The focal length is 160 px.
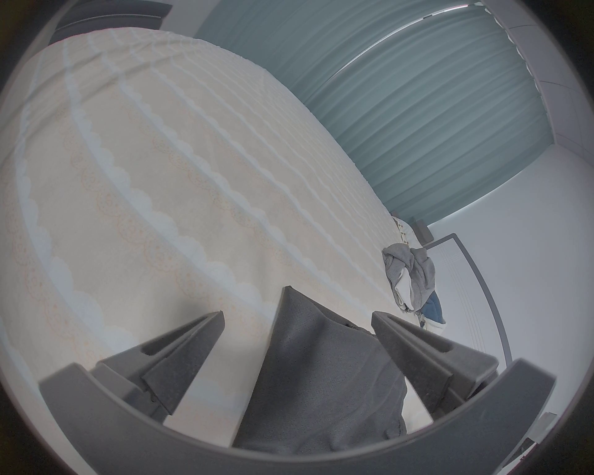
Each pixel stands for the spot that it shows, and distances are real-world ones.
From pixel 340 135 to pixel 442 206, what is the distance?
1.242 m

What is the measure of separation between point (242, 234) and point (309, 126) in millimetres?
677

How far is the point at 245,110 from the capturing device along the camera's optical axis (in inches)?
10.31

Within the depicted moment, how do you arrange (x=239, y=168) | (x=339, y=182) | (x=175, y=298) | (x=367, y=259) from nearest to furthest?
(x=175, y=298), (x=239, y=168), (x=367, y=259), (x=339, y=182)

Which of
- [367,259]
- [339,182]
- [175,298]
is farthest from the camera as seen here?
[339,182]

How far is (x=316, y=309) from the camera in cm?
14.4

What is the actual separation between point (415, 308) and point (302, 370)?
0.434 m

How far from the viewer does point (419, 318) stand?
545 millimetres

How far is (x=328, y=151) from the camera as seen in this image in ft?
1.950

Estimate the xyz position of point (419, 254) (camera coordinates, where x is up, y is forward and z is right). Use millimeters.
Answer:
(-56, 449, 404)

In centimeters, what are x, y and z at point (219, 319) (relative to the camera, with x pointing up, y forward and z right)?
(-4.9, 8.4, -4.6)

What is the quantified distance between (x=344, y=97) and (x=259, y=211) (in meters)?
1.452

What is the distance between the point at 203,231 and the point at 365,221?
47.6 cm

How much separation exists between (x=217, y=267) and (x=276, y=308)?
0.063m

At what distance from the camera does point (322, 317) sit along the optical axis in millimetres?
141

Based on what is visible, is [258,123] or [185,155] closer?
[185,155]

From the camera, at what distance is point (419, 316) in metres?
0.546

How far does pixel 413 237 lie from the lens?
1015 mm

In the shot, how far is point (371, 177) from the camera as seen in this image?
4.443 ft

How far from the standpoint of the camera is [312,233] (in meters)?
0.231

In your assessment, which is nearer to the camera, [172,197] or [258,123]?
[172,197]

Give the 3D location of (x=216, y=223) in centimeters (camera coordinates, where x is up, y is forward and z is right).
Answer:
(1.3, 13.2, -7.1)
